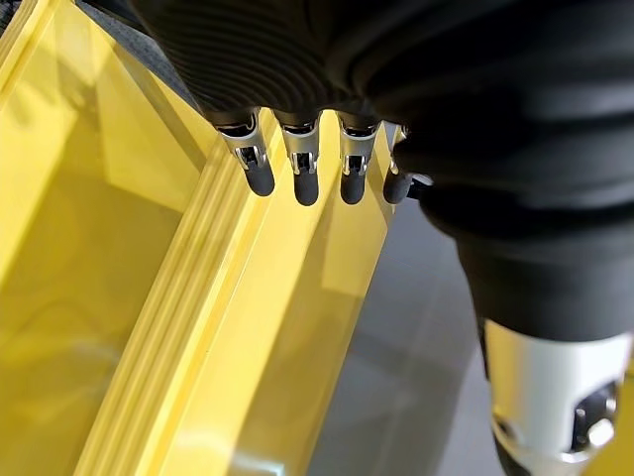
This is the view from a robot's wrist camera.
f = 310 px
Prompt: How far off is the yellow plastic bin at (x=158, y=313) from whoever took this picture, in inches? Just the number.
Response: 7.5

